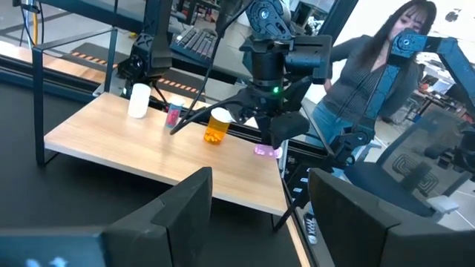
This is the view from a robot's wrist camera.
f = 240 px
**If this image were displayed mirrored, would the white bottle at <141, 89> show up on the left or right half?**
right

**Looking at this photo, which side of the white bottle at <141, 89> holds the white cap at <220, 113>, right or left?**
right

**Which edge of the image, right or left, is the white cap at <220, 113> closer to than the gripper is?**
left

